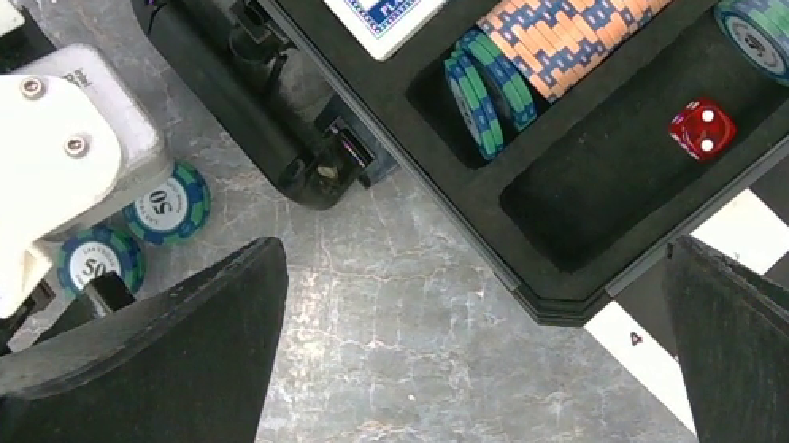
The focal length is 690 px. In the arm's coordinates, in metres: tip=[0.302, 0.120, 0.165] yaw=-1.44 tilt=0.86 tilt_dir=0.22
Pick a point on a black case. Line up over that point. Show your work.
Black case: pixel (570, 210)
Spot straight below the gripper: (508, 208)
Error right in the image: about 0.023 m
Error up in the image: about -0.002 m
Image right, in the arm's axes = (cos(yaw), sin(yaw)) = (cos(-1.44), sin(-1.44)) = (0.130, -0.991)
Image up, in the arm's axes = (-sin(yaw), cos(yaw)) = (0.991, 0.130)
Move = error right * image right + error up * image up = 0.023 * (0.130, -0.991) + (-0.002) * (0.991, 0.130) = (0.001, -0.023) m
Goal = tip + move = (0.302, 0.120) + (0.001, -0.023) = (0.303, 0.097) m
Distance to move = sqrt(0.001^2 + (-0.023)^2) = 0.023 m
Lined up before the move (within 0.02 m)? 0.023 >= 0.02, so no
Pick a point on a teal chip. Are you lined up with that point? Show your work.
Teal chip: pixel (169, 213)
Spot straight below the gripper: (508, 208)
Error right in the image: about -0.160 m
Error up in the image: about -0.007 m
Image right, in the arm's axes = (cos(yaw), sin(yaw)) = (cos(-1.44), sin(-1.44)) = (0.130, -0.991)
Image up, in the arm's axes = (-sin(yaw), cos(yaw)) = (0.991, 0.130)
Move = error right * image right + error up * image up = -0.160 * (0.130, -0.991) + (-0.007) * (0.991, 0.130) = (-0.028, 0.158) m
Goal = tip + move = (0.302, 0.120) + (-0.028, 0.158) = (0.274, 0.278) m
Distance to move = sqrt((-0.028)^2 + 0.158^2) = 0.160 m
Lined up (within 0.02 m)? 0.160 >= 0.02, so no
